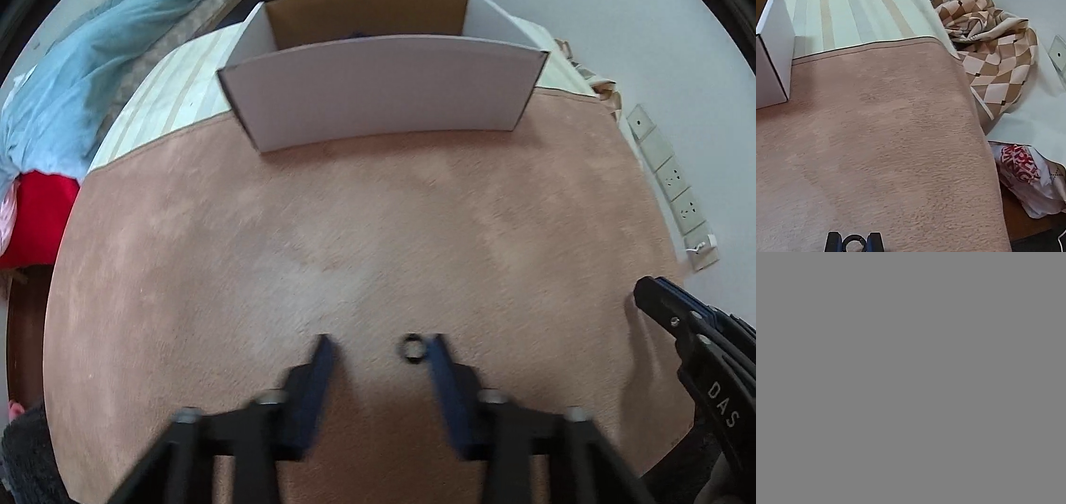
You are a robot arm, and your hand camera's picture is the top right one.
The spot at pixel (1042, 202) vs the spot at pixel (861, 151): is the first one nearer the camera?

nope

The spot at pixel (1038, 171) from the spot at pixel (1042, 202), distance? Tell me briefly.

Straight line: 11.2 centimetres.

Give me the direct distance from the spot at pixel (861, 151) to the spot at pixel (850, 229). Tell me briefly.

Straight line: 5.4 centimetres.

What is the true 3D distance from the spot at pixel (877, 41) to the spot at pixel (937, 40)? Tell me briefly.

I get 6.4 centimetres.

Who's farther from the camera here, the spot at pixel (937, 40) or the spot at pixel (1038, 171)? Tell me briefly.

The spot at pixel (1038, 171) is farther.

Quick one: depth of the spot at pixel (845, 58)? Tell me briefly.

It's roughly 23.2 centimetres from the lens.

